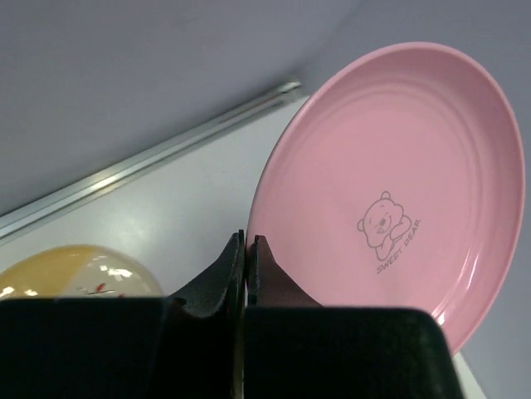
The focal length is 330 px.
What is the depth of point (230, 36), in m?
0.350
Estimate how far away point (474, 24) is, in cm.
36.9
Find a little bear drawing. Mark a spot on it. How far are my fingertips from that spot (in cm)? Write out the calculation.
Where the fingertips would meet: at (251, 240), depth ≈ 14.9 cm
Little bear drawing: at (384, 224), depth ≈ 19.5 cm
Forward = object depth - fingertip depth = 19.5 - 14.9 = 4.6 cm
Right of the fingertips ≈ 7.8 cm
Down from the fingertips ≈ -0.4 cm
Straight-line distance = sqrt(forward^2 + right^2 + down^2) = sqrt(4.6^2 + 7.8^2 + (-0.4)^2) = 9.1 cm
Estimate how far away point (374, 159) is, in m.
0.175
